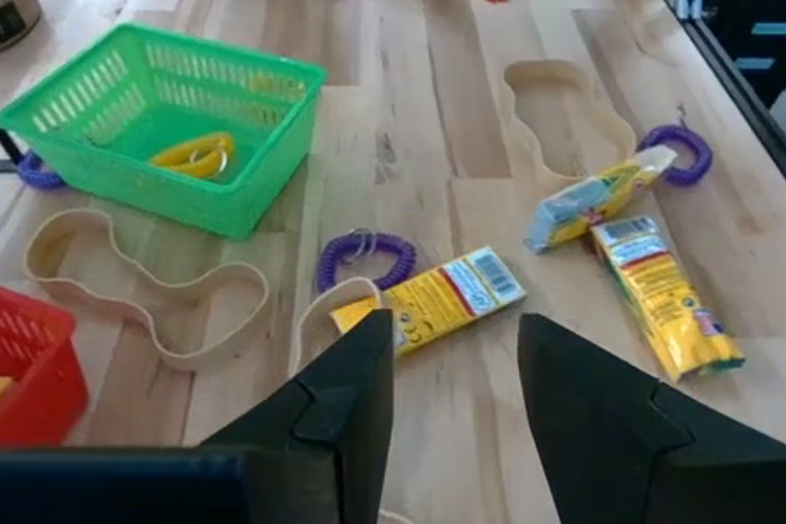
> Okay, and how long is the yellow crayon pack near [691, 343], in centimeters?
I'd guess 9.3 cm.
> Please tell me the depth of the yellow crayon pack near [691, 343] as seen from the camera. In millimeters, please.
Around 255 mm.
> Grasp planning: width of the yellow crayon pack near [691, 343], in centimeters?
Maybe 3.0 cm.
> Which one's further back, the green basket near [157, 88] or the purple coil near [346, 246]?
The green basket is more distant.
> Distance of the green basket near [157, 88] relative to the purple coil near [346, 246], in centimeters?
About 19.2 cm, straight-line.
